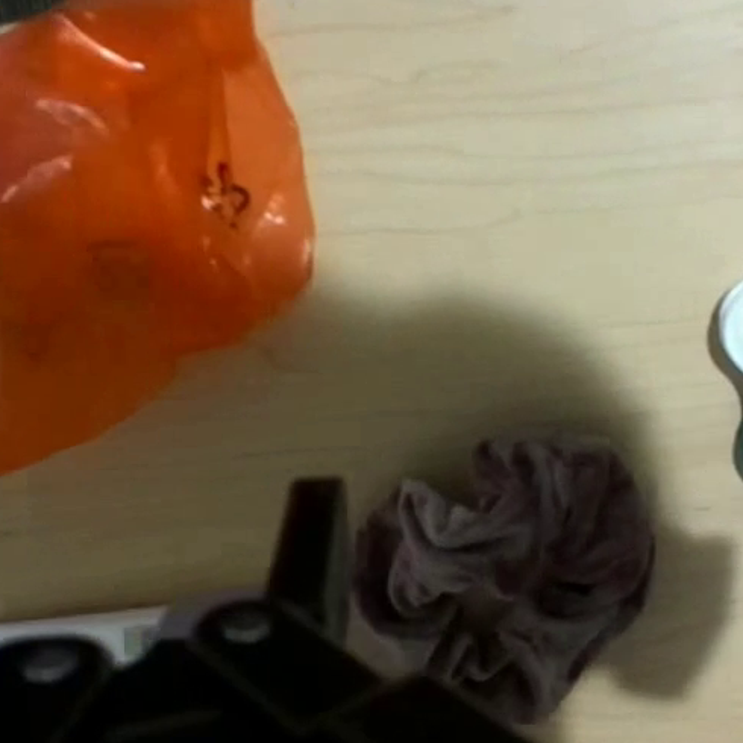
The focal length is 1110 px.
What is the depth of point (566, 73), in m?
0.298
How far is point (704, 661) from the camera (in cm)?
35.7
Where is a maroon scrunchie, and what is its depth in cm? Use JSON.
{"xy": [516, 569], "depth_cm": 31.1}
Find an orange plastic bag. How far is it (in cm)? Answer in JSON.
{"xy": [106, 213], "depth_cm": 29.4}
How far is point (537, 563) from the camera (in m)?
0.320
